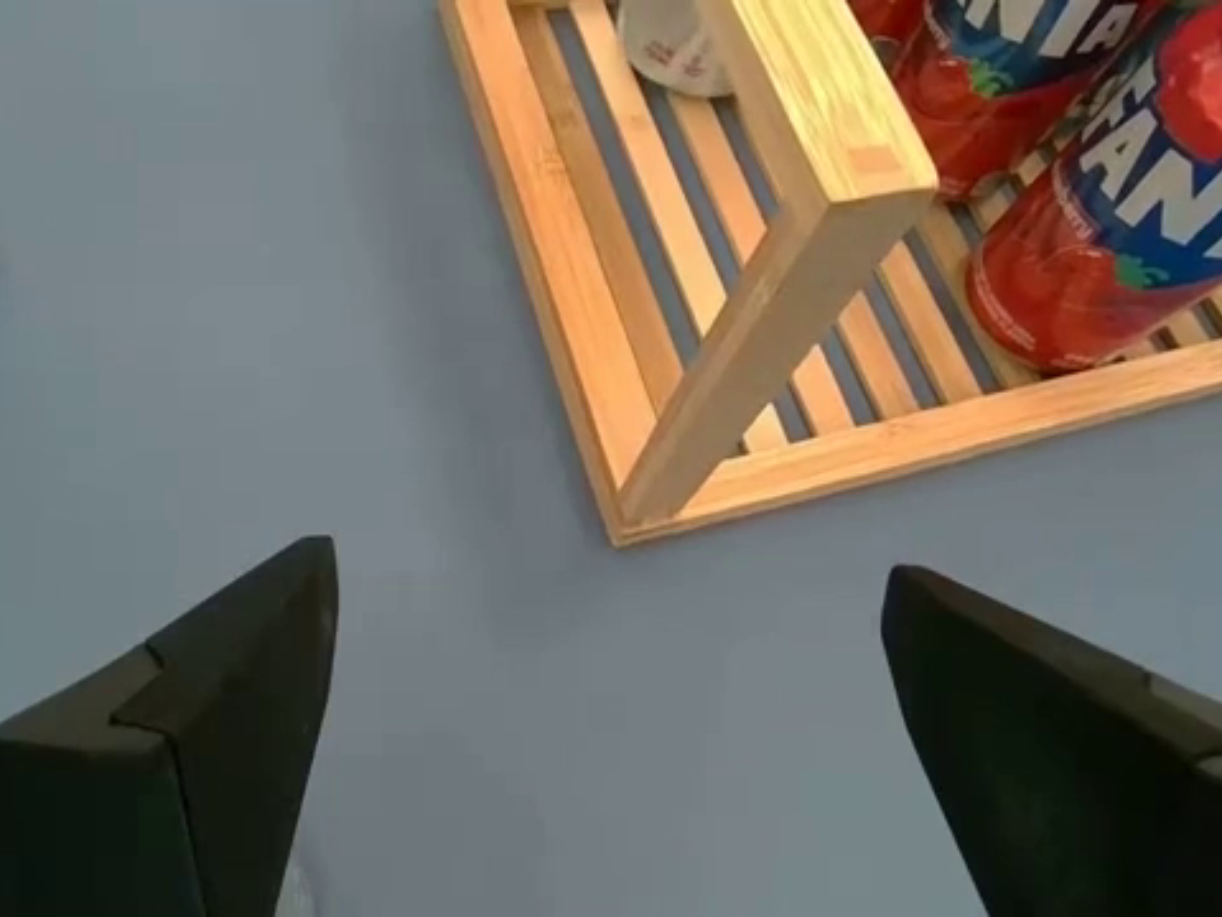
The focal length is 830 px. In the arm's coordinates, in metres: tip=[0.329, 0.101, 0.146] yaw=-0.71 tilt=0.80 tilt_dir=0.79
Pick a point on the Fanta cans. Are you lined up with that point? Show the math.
Fanta cans: at (1157, 177)
Going straight down, the gripper lands at: (557, 729)
Offset right in the picture ≈ 0.157 m
Offset up in the picture ≈ 0.136 m
Picture right, in the arm's axes = (cos(yaw), sin(yaw)) = (cos(-0.71), sin(-0.71)) = (0.758, -0.652)
Picture up, in the arm's axes = (-sin(yaw), cos(yaw)) = (0.652, 0.758)
Move = offset right × picture right + offset up × picture up = 0.157 × (0.758, -0.652) + 0.136 × (0.652, 0.758) = (0.208, 0.001) m
Target = tip + move = (0.329, 0.101) + (0.208, 0.001) = (0.537, 0.102) m
Length of the move = √(0.208² + 0.001²) = 0.208 m
Lined up (within 0.02 m)? 0.208 ≥ 0.02, so no
